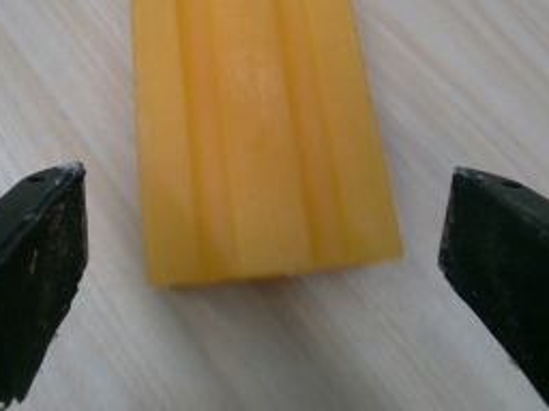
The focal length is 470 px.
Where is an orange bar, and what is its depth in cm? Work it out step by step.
Location: (256, 112)
Endpoints: (136, 121), (369, 98)
Span in the image = sqrt((369 - 136)**2 + (121 - 98)**2) = 234 px
Real span ~ 6.9 cm
Distance = focal length * real span / span in the image = 470 * 6.9 / 234 = 13.9 cm
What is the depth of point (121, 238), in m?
0.16
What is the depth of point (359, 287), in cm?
15.5
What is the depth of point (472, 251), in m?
0.08
